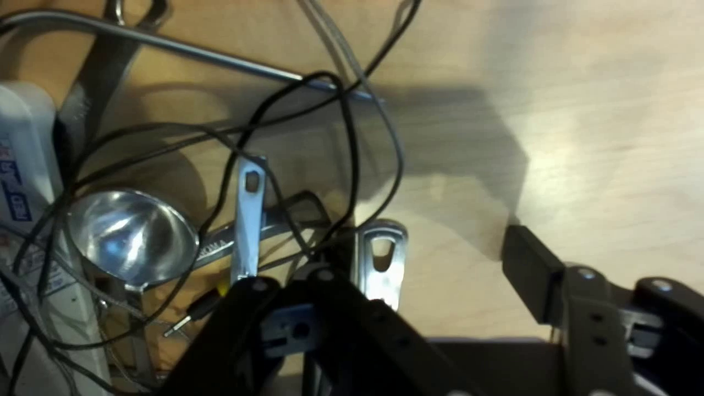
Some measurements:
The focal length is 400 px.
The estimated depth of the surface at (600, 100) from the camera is 14.4 cm.
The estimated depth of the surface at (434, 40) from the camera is 13.5 cm.
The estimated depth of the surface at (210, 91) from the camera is 14.1 cm.
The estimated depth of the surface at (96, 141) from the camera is 14.5 cm.
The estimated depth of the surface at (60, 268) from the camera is 15.1 cm.
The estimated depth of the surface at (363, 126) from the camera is 14.7 cm.
